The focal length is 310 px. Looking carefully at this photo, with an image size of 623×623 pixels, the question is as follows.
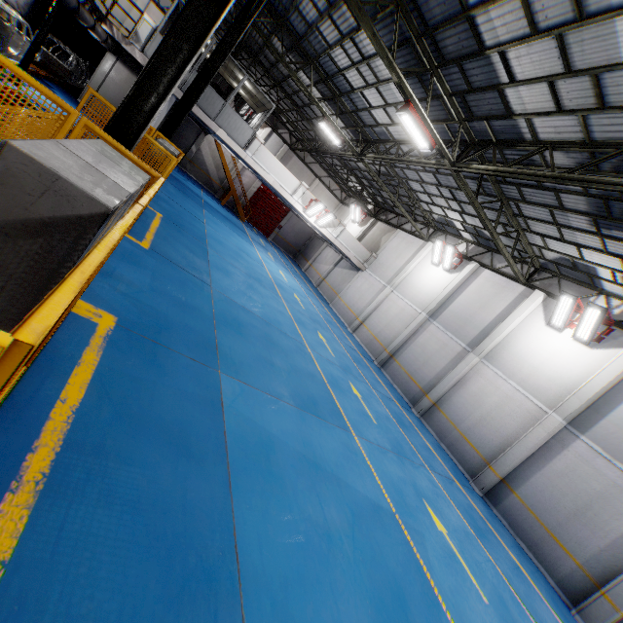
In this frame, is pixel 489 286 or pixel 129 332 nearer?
pixel 129 332

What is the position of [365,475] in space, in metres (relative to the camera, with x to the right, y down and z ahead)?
(1.15, 3.50, 6.64)

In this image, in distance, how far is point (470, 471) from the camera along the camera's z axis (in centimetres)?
1255

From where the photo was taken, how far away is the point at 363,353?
18562mm

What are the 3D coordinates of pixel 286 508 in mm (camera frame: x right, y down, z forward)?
(-341, 2704, 4273)

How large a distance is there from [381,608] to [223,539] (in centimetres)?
247

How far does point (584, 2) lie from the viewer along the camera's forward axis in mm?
5500

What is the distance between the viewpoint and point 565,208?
10.3 m

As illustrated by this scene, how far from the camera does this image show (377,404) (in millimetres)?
11789

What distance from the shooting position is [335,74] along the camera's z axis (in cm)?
1399

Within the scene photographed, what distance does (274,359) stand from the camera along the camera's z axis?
817 cm

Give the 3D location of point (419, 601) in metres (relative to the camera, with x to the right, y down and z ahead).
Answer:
(1.62, 4.36, 4.69)

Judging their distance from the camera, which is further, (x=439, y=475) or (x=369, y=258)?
(x=369, y=258)

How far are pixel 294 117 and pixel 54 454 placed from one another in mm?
27021

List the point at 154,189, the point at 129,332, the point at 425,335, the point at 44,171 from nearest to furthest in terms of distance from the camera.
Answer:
the point at 44,171 < the point at 154,189 < the point at 129,332 < the point at 425,335

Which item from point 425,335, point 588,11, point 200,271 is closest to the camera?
point 588,11

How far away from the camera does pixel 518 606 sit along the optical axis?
22.4 feet

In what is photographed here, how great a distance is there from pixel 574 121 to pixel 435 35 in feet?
13.9

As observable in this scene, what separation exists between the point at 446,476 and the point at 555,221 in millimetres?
9756

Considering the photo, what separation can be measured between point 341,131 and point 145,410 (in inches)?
663

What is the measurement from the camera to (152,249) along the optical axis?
26.9 ft

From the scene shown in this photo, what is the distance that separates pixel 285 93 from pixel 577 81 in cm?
1918

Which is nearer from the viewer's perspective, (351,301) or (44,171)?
(44,171)
